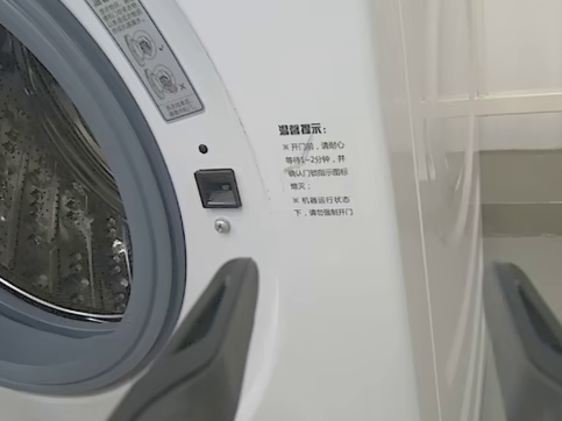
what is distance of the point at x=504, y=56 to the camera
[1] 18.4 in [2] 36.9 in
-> 2
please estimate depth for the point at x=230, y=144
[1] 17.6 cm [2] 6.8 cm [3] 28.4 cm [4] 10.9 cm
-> 3
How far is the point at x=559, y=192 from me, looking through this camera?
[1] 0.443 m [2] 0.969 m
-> 2
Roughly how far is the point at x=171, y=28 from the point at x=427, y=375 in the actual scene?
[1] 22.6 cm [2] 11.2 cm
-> 1
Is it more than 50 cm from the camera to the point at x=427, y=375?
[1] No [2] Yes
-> 1
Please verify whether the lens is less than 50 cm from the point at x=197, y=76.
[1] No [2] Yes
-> 2
